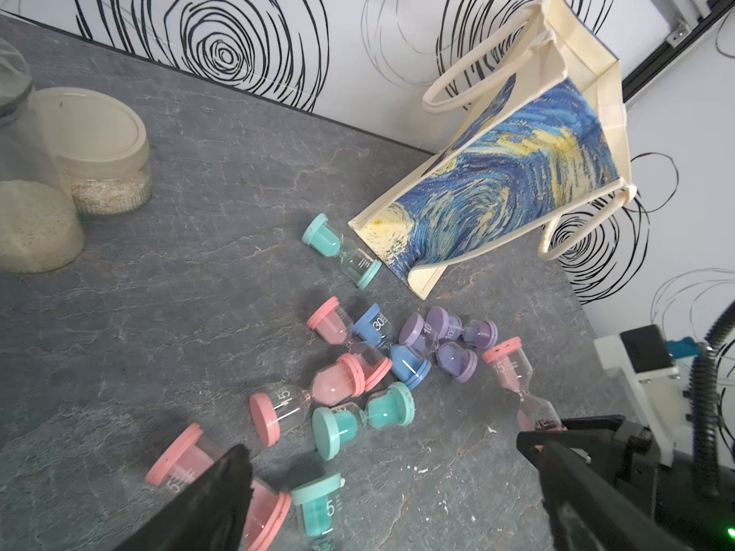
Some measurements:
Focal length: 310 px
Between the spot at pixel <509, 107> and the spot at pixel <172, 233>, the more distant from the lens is the spot at pixel <172, 233>.
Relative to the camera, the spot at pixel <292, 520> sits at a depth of 11 in.
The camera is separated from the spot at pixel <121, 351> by 11 in.
